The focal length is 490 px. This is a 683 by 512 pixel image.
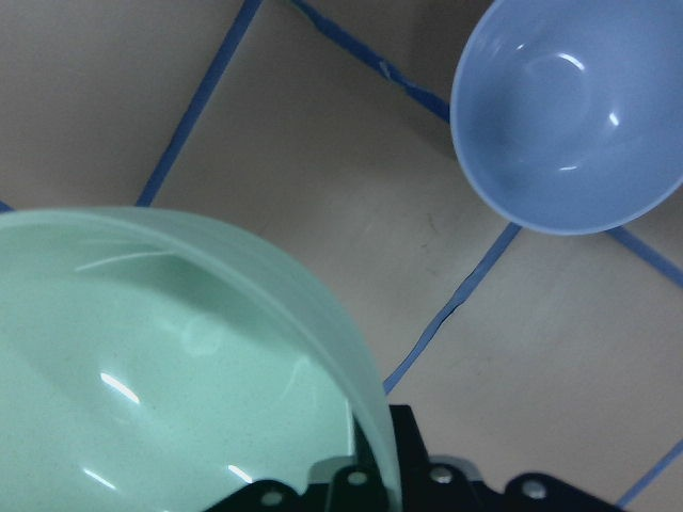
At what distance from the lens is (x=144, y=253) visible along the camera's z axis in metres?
0.190

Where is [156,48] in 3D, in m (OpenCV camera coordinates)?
(-0.129, -0.144, 0.338)

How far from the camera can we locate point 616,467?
422 millimetres

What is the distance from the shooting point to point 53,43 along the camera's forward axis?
33.9 centimetres

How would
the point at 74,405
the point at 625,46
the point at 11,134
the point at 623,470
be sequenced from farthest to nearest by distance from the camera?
the point at 623,470 > the point at 11,134 > the point at 625,46 > the point at 74,405

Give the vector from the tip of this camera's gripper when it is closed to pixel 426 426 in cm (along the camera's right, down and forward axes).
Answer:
(5.6, 8.4, 25.5)

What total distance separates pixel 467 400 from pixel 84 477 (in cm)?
29.5

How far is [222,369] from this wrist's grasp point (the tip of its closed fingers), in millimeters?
76

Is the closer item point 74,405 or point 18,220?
point 18,220

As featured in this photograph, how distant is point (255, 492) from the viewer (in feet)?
0.347

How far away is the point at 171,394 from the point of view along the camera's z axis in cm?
20.6

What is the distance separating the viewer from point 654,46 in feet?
0.960

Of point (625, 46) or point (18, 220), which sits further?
point (625, 46)

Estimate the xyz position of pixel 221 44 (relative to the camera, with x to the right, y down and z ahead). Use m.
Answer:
(-0.084, -0.146, 0.337)

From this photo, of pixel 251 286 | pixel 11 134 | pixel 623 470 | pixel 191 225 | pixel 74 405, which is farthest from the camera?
pixel 623 470

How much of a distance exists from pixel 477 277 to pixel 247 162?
192 millimetres

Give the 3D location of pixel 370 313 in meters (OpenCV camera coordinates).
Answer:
(0.021, 0.043, 0.387)

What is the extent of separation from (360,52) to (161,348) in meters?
0.237

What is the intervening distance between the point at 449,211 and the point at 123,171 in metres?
0.241

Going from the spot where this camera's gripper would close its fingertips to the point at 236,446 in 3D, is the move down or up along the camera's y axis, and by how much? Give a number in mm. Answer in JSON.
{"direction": "down", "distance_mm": 22}

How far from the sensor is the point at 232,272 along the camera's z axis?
0.154 meters

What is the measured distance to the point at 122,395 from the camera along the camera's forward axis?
20.4 centimetres

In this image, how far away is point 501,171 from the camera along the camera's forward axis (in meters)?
0.329

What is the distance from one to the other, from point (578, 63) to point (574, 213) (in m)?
0.103

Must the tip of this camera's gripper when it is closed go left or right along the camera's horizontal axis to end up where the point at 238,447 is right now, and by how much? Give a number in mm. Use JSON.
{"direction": "left", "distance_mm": 57}

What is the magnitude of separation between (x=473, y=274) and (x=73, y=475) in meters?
0.284

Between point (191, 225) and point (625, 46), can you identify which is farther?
point (625, 46)
